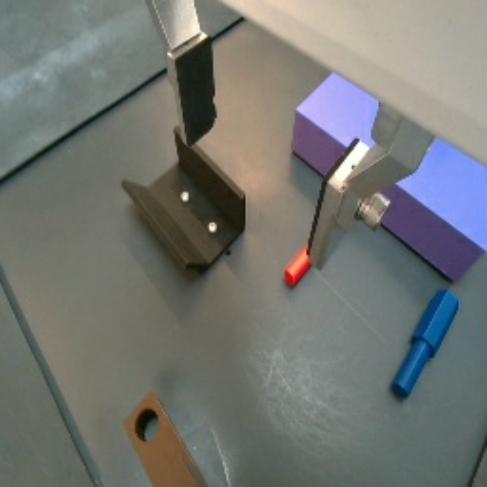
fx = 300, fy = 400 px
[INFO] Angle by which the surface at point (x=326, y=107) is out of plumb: 89 deg
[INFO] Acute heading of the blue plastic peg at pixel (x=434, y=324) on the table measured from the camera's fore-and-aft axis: 44 deg
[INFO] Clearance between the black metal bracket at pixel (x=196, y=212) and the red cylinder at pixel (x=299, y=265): 6.1 cm
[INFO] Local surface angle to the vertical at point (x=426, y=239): 0 deg
